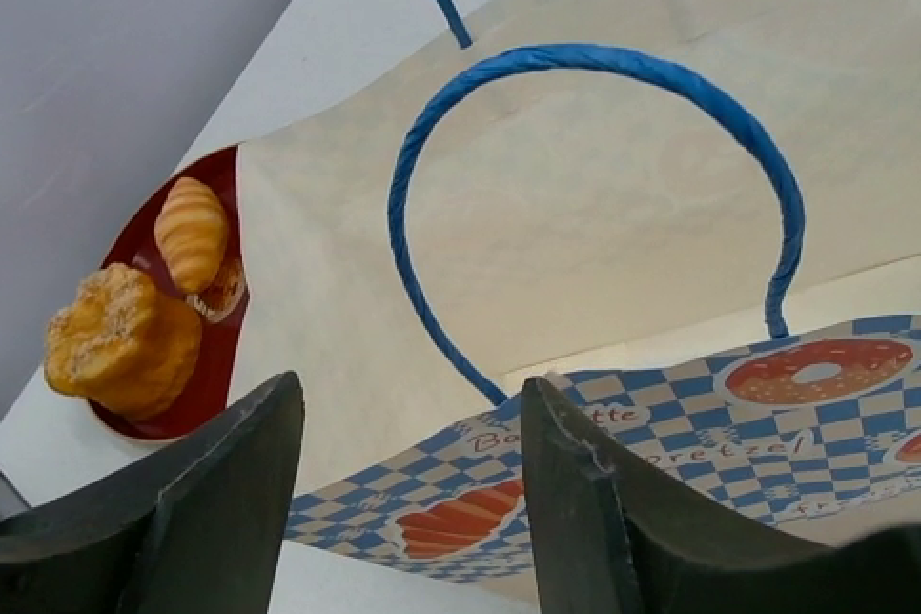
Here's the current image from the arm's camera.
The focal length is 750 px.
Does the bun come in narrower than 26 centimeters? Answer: yes
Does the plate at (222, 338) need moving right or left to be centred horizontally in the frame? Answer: right
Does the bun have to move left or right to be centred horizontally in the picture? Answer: right
